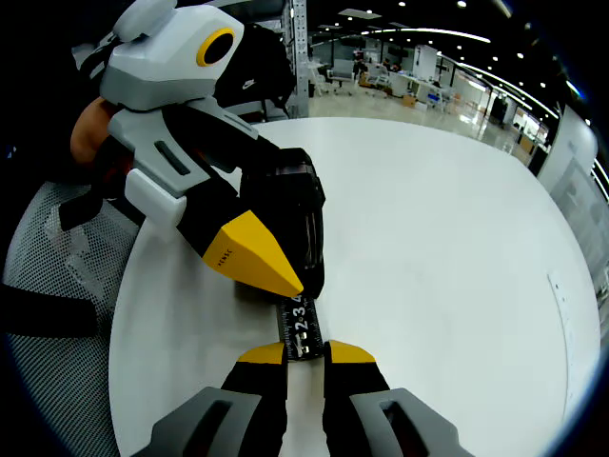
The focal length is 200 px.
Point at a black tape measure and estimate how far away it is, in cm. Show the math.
Position in the image: (297, 314)
Edge pixels: (279, 332), (318, 324)
Size in pixels = √((318 - 279)² + (332 - 324)²) = 40 px
Real size ≈ 2.4 cm
Distance = focal length · real size / size in pixels = 200 · 2.4 / 40 = 12.0 cm
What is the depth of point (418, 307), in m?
0.14
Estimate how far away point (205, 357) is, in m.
0.12
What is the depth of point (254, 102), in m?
0.78
